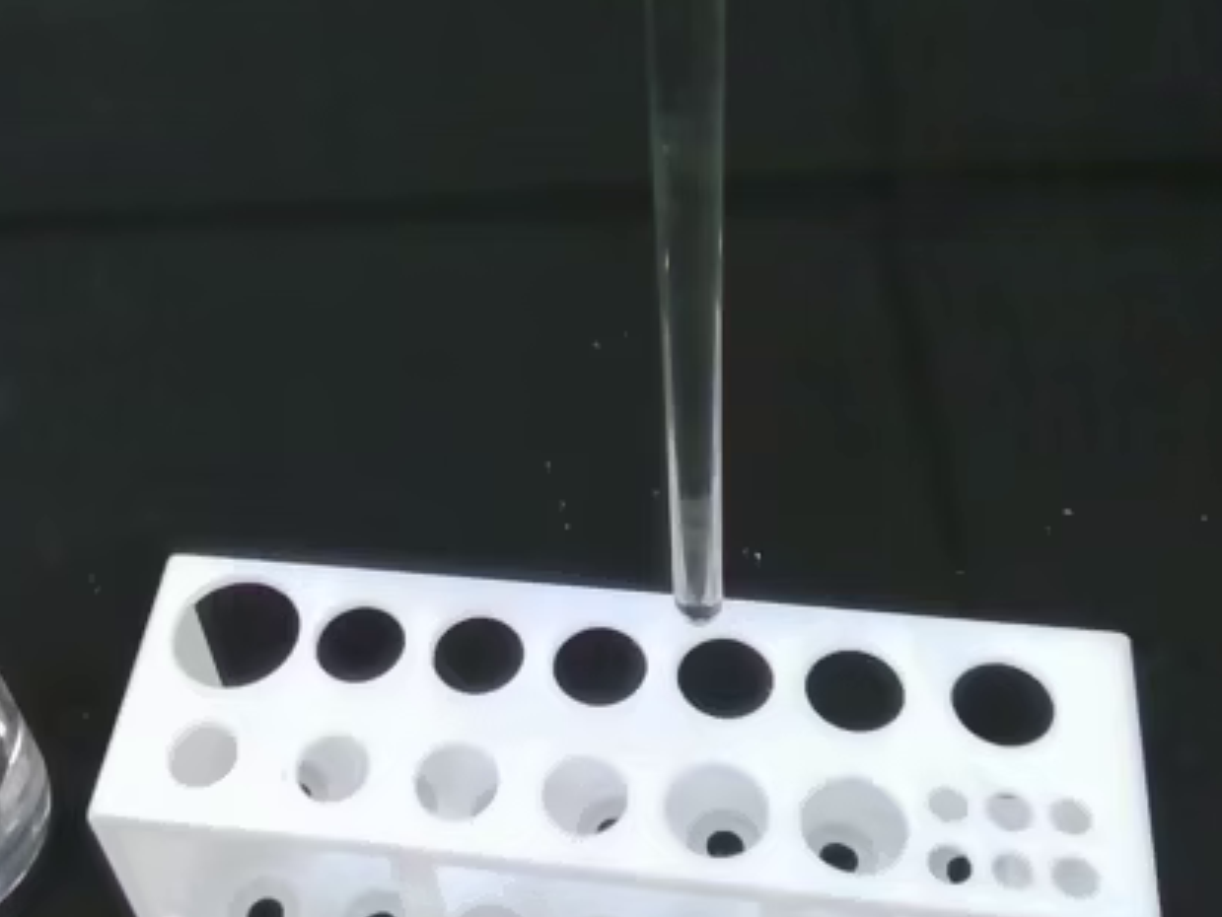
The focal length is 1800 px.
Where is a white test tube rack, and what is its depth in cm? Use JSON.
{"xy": [637, 738], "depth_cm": 41.1}
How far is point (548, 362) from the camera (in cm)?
61.1
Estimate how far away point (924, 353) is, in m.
0.597
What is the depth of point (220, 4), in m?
0.771
